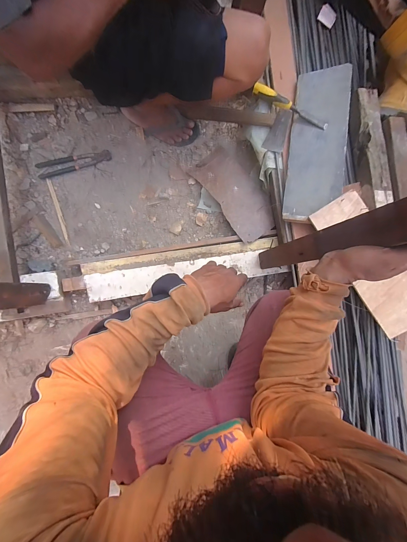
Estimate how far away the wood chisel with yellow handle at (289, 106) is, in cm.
67.9
